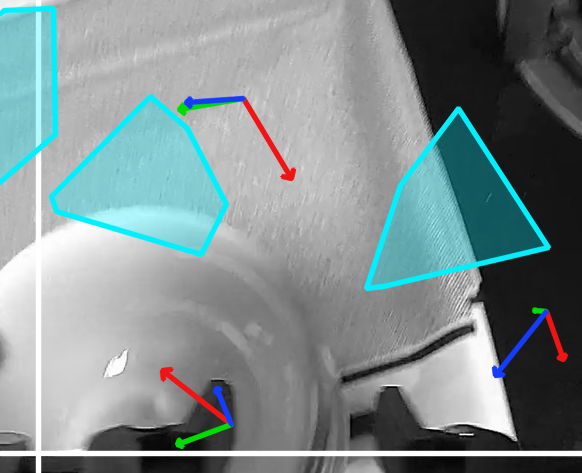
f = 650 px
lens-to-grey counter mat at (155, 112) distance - 14 inches
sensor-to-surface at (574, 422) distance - 10 inches
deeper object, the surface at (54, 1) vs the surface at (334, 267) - the surface at (54, 1)
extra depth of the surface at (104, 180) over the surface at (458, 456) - 9 inches
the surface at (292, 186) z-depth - 12 inches
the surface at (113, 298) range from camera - 6 inches
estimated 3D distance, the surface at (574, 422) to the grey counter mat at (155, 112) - 10 inches
